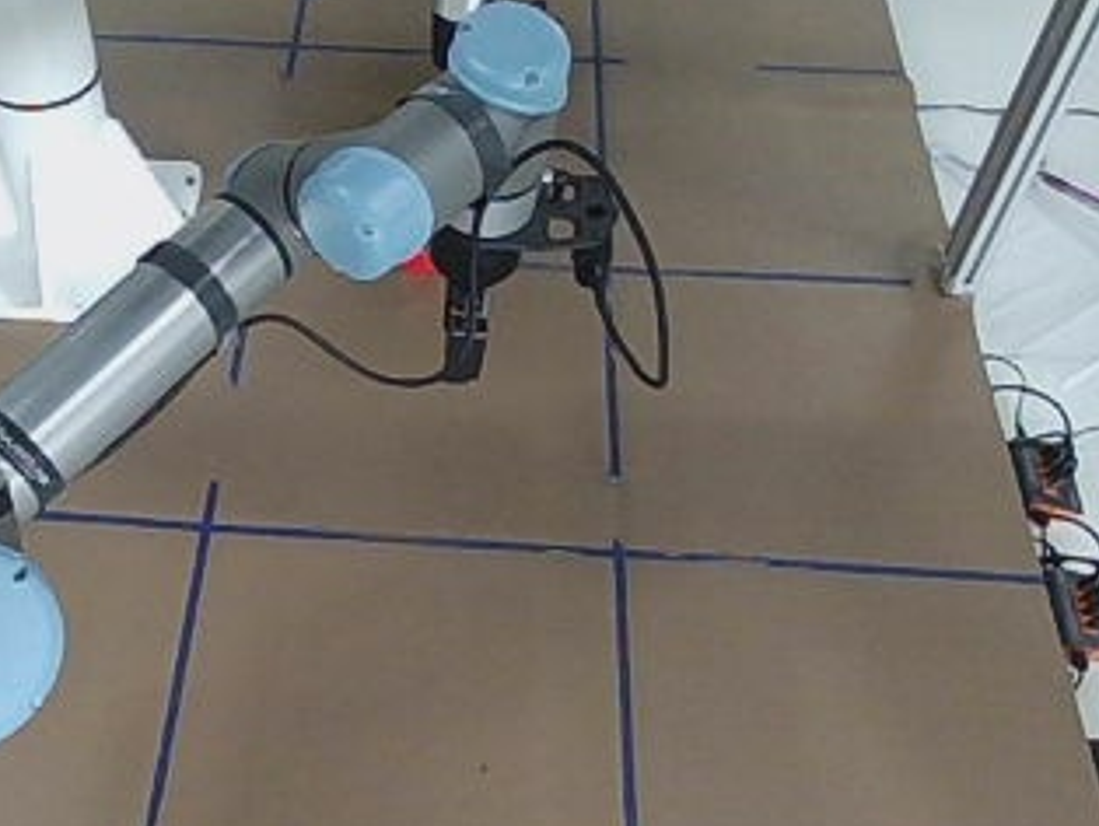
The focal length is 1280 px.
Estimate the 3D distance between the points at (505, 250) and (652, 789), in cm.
47.4
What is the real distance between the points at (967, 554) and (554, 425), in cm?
41.9
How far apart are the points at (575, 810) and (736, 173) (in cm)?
88.7
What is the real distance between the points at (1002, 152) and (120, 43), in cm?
109.4
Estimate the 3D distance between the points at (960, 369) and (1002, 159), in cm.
21.7
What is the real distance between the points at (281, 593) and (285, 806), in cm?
22.0
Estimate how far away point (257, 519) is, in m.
1.263
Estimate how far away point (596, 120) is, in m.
1.627
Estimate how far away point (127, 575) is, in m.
1.225
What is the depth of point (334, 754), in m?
1.118
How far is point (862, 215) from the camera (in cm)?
151.9
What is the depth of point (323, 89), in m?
1.658
